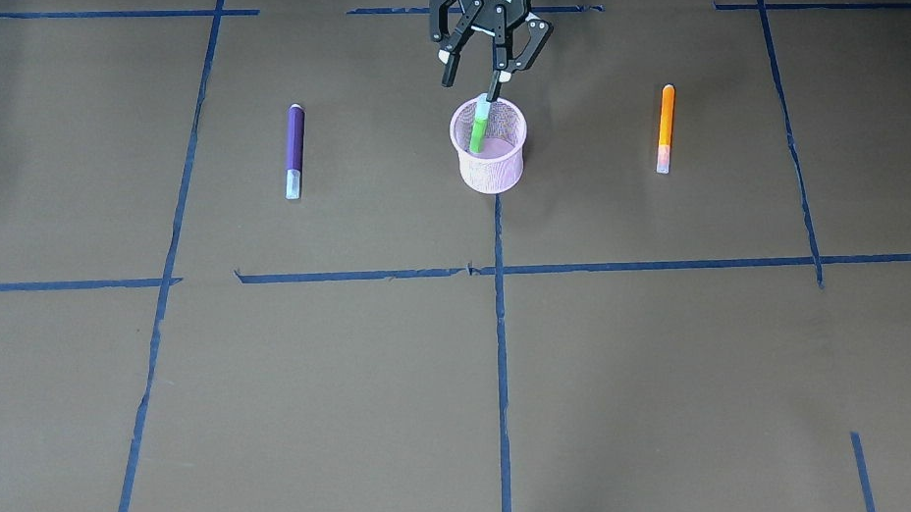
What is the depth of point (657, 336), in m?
0.810
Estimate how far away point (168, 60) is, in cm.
93.1
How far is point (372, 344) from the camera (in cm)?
78.8
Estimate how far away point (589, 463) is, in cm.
75.0
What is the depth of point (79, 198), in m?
0.846
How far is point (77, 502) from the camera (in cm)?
70.9
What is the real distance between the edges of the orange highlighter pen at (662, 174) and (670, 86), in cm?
13.1
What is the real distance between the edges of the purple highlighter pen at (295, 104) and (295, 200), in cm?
13.3
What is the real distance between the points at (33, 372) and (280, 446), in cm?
29.5
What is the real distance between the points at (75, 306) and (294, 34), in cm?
44.0
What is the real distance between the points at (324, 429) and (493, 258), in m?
0.270
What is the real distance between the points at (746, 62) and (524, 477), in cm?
63.2
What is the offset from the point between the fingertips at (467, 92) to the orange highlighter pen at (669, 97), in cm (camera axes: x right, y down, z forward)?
25.8, -1.8, 17.4
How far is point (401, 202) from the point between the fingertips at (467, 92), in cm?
19.0
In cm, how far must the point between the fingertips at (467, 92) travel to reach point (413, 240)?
20.6
